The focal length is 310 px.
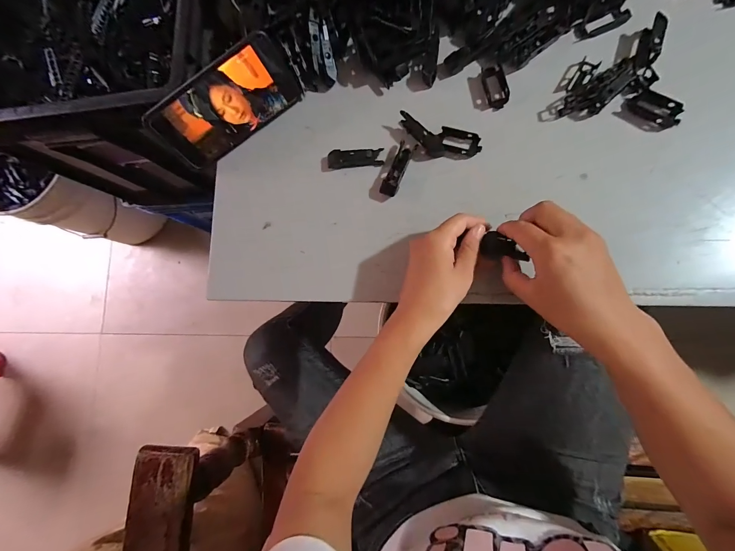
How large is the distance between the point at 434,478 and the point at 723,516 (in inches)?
10.48

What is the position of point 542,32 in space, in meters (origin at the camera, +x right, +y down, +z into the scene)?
(0.196, -0.272, 0.349)

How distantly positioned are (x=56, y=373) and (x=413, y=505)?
142.6 centimetres

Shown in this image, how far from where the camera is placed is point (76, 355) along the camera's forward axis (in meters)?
1.097

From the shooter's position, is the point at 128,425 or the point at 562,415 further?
the point at 128,425

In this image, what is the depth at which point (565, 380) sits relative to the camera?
0.408 m

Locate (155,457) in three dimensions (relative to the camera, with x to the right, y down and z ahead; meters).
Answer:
(-0.279, 0.240, 0.412)

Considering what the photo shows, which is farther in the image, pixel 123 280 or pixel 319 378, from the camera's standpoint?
pixel 123 280

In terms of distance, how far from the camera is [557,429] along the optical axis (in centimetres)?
40.3

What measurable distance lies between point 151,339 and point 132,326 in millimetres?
80

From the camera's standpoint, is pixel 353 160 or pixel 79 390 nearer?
pixel 353 160

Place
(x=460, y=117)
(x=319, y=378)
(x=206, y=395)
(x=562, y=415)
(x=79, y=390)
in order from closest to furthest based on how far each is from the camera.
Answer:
(x=460, y=117) → (x=562, y=415) → (x=319, y=378) → (x=206, y=395) → (x=79, y=390)

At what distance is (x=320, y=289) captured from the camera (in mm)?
371

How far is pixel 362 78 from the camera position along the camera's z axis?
1.275ft

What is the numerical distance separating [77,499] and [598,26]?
184.9cm

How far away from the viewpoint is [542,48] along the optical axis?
1.145 ft

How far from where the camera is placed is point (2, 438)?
1.271 meters

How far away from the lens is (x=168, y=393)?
101.4 centimetres

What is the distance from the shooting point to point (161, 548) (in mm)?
396

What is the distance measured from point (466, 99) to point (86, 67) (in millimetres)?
522

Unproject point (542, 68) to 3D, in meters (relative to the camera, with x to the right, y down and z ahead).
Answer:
(0.194, -0.231, 0.348)

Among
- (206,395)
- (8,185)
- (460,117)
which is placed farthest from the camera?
(206,395)

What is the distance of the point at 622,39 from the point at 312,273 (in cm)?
43.2
